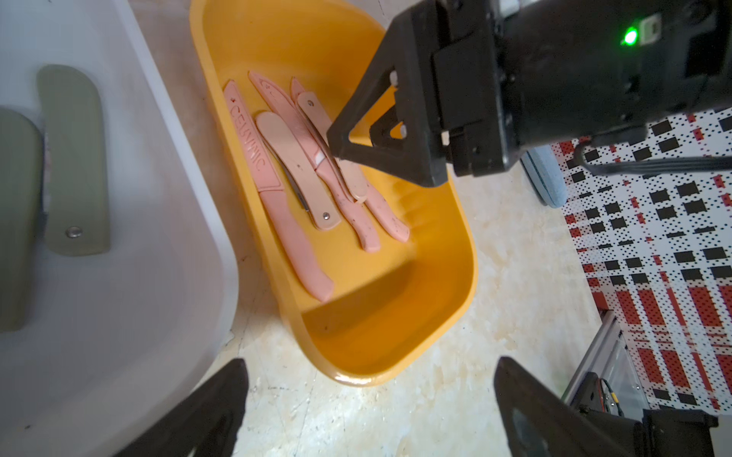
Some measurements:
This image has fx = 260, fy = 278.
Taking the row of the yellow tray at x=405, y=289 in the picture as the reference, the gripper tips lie below it.
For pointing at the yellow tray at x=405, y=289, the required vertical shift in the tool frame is down.
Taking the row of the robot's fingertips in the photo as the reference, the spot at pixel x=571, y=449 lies below it.
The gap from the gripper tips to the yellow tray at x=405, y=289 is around 15 cm.
